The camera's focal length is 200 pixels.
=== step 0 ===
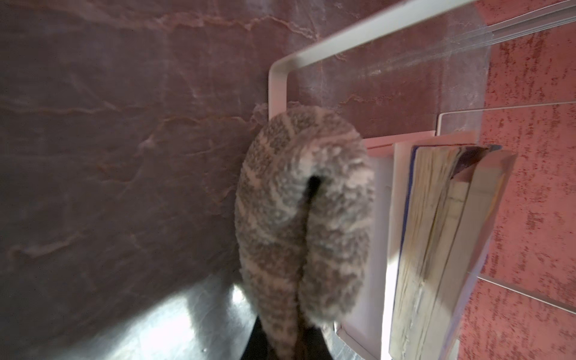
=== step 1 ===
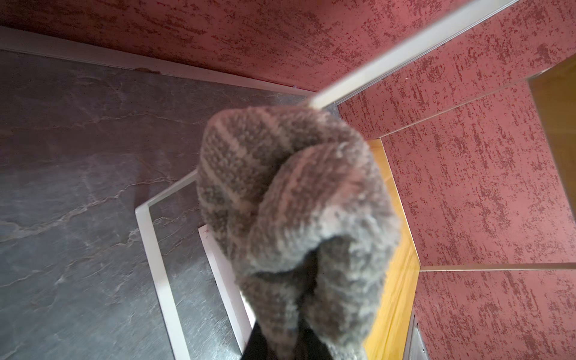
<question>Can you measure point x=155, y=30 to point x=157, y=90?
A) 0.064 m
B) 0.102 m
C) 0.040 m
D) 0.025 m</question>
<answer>A) 0.064 m</answer>
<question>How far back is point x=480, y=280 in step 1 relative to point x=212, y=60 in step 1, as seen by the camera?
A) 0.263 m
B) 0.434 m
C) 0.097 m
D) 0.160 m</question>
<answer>A) 0.263 m</answer>
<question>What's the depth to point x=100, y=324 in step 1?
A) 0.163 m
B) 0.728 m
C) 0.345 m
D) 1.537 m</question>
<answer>A) 0.163 m</answer>
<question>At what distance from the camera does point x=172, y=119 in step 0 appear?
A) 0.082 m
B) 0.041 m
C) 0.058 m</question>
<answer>A) 0.082 m</answer>
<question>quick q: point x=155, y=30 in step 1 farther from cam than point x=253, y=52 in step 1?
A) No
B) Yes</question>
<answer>A) No</answer>
